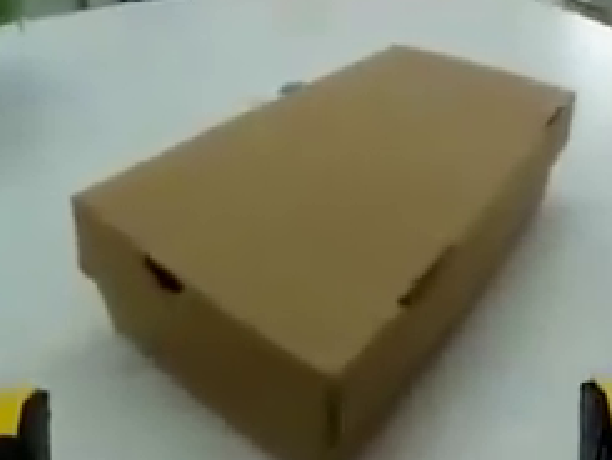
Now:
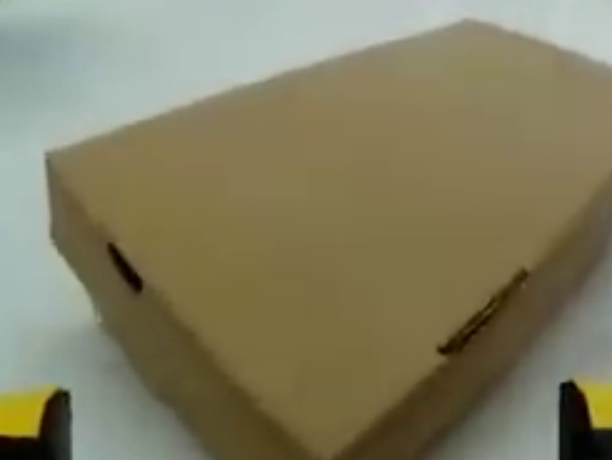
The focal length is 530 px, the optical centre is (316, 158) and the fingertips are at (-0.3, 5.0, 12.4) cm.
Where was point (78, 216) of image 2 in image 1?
[116, 244]
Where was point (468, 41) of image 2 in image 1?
[399, 67]
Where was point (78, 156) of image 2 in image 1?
[106, 195]
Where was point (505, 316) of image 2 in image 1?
[445, 277]
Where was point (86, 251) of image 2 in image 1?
[113, 271]
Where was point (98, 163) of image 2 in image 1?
[126, 200]
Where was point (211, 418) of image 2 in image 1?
[233, 386]
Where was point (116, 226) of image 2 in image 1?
[148, 244]
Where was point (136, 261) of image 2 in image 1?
[172, 267]
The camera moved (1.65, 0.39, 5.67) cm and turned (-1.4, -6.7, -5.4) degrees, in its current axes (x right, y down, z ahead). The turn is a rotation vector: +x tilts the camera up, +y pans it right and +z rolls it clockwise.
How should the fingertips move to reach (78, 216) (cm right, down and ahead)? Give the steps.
Match in image 1: (116, 244)
Lens distortion: noticeable, but triangulation still works here
Corrected for the turn = (116, 244) rotated by (1.4, 6.7, 5.4) degrees = (178, 212)
Shift in x = 178 - 78 = 100 px
Pixels from centre = 178 - 316 = -138 px
Depth = (focal length × move right - pixels from centre × move ahead) / shift = (530 × 1.65 - (-138) × 5.67) / 100 = (874.5 - (-782.46)) / 100 = 1656.96 / 100 = 16.6 cm
Right of the camera ≈ -8.0 cm
Down from the camera ≈ 1.9 cm
Offset = (right, down, depth) - fingertips = (-8.0, 1.9, 16.6) - (-0.3, 5.0, 12.4) = (-7.7, -3.1, 4.2) cm
Would closing now pinch that exact spot? no
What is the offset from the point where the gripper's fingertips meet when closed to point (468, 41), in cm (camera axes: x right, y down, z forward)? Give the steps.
Match in image 1: (399, 67)
Lens distortion: too large to triangulate
Depth ≈ 30.6 cm
Right of the camera ≈ 9.2 cm
Down from the camera ≈ -7.1 cm
Offset = (right, down, depth) - fingertips = (9.2, -7.1, 30.6) - (-0.3, 5.0, 12.4) = (9.5, -12.1, 18.2) cm
Would closing now pinch that exact spot? no
